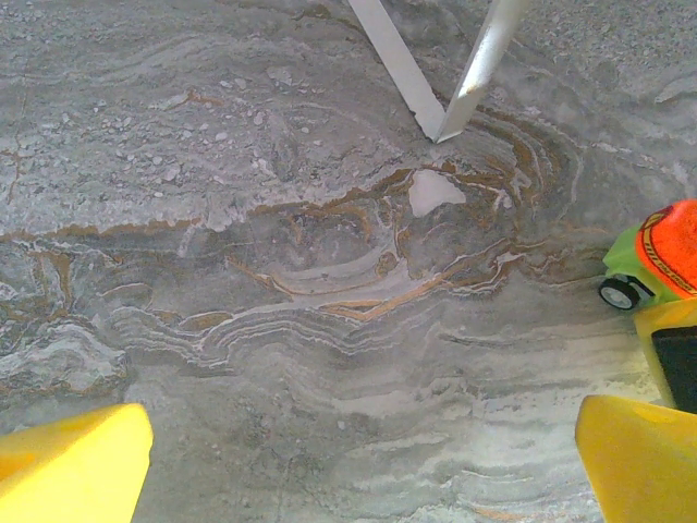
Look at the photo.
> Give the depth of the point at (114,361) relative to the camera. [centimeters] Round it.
14 centimeters.
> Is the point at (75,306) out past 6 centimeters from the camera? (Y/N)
Y.
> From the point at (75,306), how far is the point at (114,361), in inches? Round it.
1 inch.
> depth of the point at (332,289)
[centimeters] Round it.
15 centimeters.
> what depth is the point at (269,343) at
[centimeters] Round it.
15 centimeters.
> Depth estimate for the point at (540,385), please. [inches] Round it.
6 inches.
